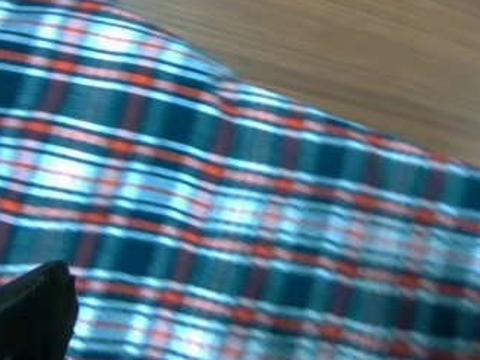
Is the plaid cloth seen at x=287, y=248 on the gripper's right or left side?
left
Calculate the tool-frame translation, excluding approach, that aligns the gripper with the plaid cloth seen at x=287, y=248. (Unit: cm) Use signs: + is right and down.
[-1.1, 10.5]
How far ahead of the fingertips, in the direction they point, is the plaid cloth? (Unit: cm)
12.9
